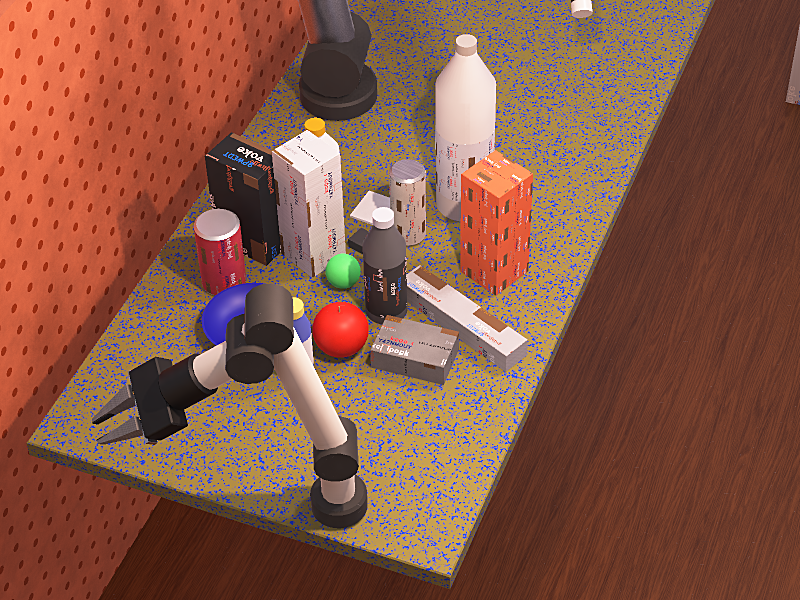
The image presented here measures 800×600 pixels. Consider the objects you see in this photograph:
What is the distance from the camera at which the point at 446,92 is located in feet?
8.188

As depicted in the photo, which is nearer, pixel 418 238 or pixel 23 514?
pixel 418 238

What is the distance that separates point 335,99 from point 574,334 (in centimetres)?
107.8

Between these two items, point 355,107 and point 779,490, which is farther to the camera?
point 779,490

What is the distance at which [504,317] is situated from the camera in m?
2.516

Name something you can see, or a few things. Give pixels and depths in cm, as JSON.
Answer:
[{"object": "can", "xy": [219, 250], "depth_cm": 248.3}]

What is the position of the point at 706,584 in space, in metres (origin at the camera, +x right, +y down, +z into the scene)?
(0.572, 0.531, 3.247)

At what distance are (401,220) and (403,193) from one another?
56 millimetres

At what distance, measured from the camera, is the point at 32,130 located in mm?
2560

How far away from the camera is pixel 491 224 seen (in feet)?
8.052

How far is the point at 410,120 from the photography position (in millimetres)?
2825

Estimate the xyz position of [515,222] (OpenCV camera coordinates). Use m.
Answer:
(0.164, -0.110, 2.475)

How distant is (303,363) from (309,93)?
86.7cm

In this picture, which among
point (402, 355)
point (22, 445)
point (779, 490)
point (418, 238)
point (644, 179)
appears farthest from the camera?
point (644, 179)

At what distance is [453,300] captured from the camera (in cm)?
249.4

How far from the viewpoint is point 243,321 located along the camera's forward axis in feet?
6.658

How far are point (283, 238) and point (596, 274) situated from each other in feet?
4.506

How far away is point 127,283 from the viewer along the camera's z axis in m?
3.009
